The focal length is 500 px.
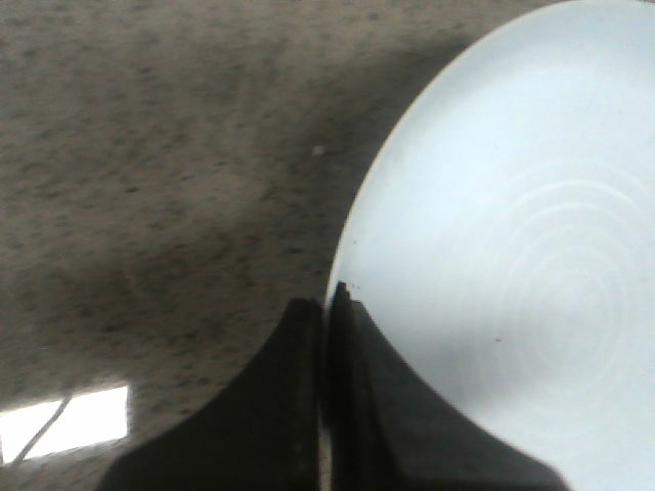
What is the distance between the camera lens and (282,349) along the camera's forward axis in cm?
9.4

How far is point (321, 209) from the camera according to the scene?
18.7cm

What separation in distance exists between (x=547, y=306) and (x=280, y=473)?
0.146 meters

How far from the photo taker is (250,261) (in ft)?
0.577

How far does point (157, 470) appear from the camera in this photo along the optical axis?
5.6cm

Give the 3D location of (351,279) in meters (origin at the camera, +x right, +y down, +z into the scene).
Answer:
(0.007, 0.017, 0.149)

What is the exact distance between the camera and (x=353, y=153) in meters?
0.192

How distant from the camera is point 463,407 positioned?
0.546ft

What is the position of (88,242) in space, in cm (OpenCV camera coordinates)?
(-7.6, 0.6, 15.9)

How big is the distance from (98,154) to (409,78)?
0.388ft

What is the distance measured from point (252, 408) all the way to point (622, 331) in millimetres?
166

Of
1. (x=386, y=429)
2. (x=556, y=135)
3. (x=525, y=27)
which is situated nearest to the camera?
(x=386, y=429)

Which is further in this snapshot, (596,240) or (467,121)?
(596,240)

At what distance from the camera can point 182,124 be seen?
17.0cm

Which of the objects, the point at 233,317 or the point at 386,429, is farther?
the point at 233,317

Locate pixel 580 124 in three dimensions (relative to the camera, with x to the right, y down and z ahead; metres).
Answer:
(0.086, -0.034, 0.172)

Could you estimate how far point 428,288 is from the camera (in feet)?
0.525

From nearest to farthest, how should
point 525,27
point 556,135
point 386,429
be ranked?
1. point 386,429
2. point 525,27
3. point 556,135

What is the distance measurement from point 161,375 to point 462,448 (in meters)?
0.124

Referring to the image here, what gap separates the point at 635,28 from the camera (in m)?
0.159

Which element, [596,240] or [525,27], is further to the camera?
[596,240]

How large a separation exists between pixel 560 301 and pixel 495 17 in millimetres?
121

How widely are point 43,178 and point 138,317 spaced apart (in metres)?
0.052
